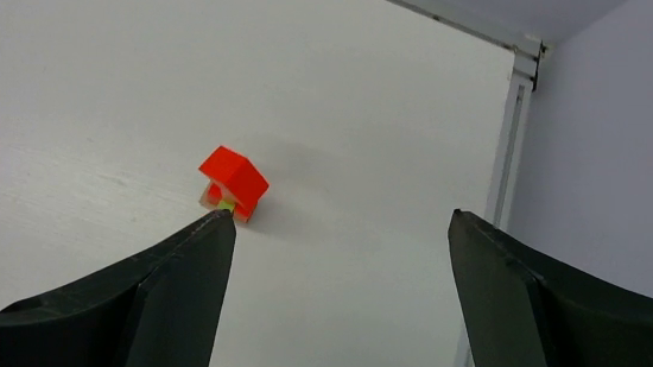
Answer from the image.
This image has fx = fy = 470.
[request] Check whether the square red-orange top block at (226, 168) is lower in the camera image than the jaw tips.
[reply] No
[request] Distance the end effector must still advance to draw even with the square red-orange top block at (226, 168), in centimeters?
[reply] About 13.0 cm
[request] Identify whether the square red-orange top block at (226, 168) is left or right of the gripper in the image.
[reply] Left
